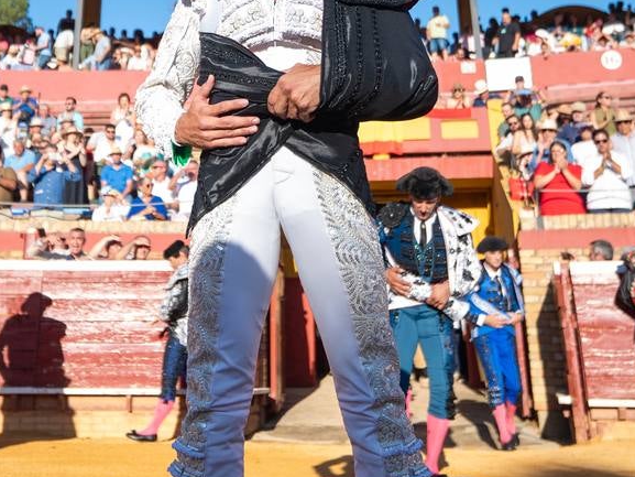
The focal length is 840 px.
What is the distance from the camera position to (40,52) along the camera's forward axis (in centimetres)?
2066

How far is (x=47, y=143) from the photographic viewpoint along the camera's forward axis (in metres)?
13.6

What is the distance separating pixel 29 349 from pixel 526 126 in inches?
320

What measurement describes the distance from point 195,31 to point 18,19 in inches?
1840

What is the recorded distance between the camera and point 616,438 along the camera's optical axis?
8410 millimetres

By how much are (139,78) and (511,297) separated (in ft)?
45.2

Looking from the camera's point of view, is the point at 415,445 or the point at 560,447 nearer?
the point at 415,445

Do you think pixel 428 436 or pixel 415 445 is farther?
pixel 428 436

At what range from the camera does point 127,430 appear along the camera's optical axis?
28.3 feet

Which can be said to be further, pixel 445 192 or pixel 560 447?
pixel 560 447

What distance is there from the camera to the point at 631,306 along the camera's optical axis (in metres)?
8.32

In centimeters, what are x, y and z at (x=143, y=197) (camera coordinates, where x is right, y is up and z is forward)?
(-258, 61, 1235)

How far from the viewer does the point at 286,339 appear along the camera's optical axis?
11.8 meters

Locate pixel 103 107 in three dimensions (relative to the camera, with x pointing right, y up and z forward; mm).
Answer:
(-5063, 3102, 19438)

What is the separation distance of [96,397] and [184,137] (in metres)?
6.91

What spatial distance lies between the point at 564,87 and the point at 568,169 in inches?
331

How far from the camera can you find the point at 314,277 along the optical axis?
2.24 meters

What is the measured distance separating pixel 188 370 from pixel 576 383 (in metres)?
7.00

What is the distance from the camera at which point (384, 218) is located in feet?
15.2

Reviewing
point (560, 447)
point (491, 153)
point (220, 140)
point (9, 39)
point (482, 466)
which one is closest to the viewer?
point (220, 140)

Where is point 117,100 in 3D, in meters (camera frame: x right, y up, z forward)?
(-4.78, 3.28, 19.56)

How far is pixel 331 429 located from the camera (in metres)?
8.88

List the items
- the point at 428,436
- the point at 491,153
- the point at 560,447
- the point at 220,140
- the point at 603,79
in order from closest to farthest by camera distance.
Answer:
the point at 220,140
the point at 428,436
the point at 560,447
the point at 491,153
the point at 603,79
